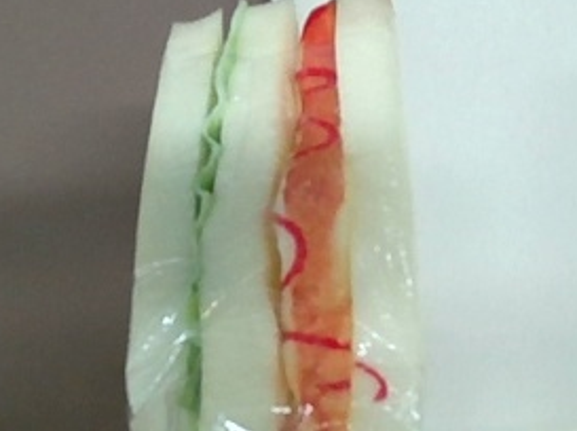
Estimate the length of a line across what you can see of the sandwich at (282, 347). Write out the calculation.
Physical size: about 4.9 cm
Opposite edges: (128, 361), (417, 335)
Apparent size = sqrt((417 - 128)^2 + (361 - 335)^2) = 290 px
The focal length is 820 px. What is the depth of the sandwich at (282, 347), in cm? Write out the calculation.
Depth = focal length * physical size / apparent size = 820 * 4.9 / 290 = 13.9 cm
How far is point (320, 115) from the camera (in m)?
0.16
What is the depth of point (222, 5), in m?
0.33
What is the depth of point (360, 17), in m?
0.18
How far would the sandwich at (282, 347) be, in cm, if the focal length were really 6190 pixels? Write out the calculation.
Depth = focal length * physical size / apparent size = 6190 * 4.9 / 290 = 104.6 cm
